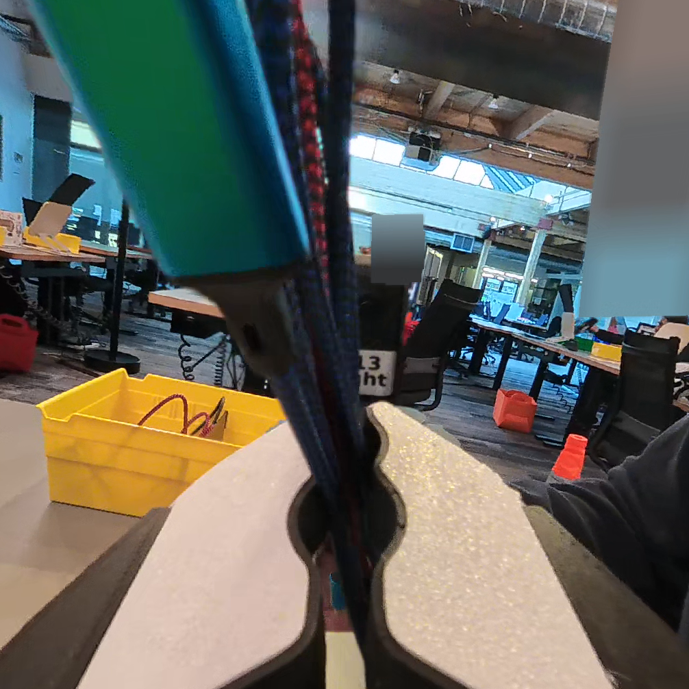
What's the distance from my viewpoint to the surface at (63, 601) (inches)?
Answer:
Roughly 2.8 inches.
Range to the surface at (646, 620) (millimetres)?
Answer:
Roughly 67 millimetres.
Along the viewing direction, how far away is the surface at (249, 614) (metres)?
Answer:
Roughly 0.069 metres.
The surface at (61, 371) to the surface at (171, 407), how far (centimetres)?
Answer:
Roughly 328.3 centimetres.
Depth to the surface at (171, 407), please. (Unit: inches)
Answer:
Roughly 28.4 inches.
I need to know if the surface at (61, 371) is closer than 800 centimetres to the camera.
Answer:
Yes.
